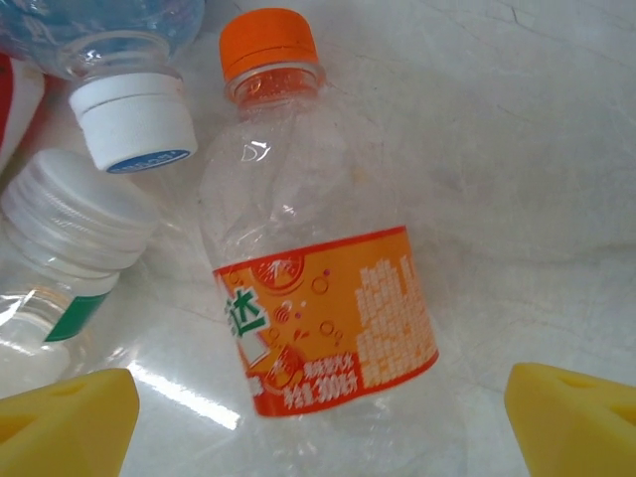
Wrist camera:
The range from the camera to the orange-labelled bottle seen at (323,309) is 0.098 m.
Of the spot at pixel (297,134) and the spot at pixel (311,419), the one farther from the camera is the spot at pixel (311,419).
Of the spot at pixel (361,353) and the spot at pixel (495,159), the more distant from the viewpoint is the spot at pixel (495,159).
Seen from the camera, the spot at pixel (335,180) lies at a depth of 0.105 m.
